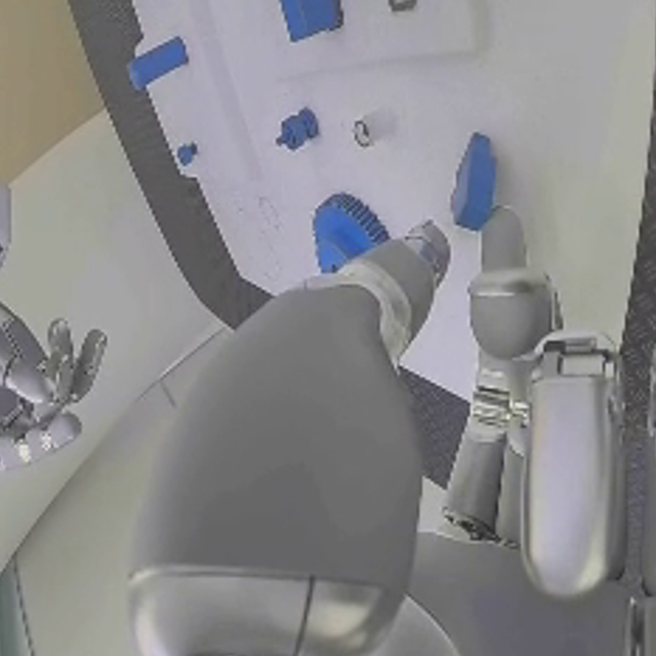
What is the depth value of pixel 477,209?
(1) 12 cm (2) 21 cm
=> (1) 12 cm
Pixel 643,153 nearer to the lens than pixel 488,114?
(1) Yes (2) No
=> (1) Yes
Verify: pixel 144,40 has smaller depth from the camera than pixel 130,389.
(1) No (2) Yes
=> (2) Yes
